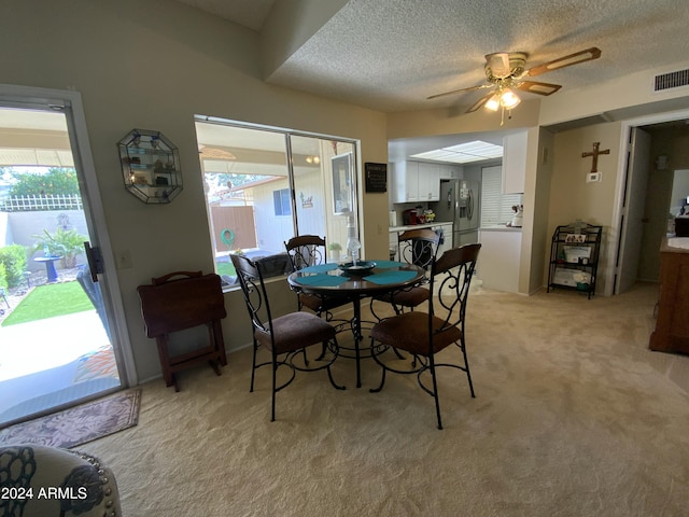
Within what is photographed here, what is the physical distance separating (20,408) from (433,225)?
19.7 feet

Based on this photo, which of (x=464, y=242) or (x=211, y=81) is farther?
(x=464, y=242)

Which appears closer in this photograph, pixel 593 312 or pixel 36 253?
pixel 36 253

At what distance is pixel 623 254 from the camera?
3734 mm

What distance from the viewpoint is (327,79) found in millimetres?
2725

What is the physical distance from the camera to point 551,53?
7.76 ft

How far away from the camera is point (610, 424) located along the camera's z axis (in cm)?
167

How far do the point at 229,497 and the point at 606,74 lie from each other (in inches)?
174

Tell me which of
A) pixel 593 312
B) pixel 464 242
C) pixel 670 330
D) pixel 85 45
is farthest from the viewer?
pixel 464 242

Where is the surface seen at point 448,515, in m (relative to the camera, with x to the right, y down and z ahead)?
(0.43, 1.07, 1.25)

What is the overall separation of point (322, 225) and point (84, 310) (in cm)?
262

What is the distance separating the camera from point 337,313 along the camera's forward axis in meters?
3.60

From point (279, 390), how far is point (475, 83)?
328 cm

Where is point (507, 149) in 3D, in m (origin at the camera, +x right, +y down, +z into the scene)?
(2.15, -1.44, 3.92)

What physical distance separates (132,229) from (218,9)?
71.7 inches

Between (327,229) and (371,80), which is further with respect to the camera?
(327,229)

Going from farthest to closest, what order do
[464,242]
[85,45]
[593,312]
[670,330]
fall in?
[464,242], [593,312], [670,330], [85,45]

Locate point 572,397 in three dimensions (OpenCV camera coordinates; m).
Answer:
(1.46, 0.89, 1.91)

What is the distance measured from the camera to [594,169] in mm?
3713

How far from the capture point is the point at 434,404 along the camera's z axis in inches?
75.5

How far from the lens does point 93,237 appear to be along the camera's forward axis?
2074mm

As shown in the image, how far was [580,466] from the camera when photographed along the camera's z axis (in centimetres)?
143

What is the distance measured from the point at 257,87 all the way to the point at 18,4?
146 cm
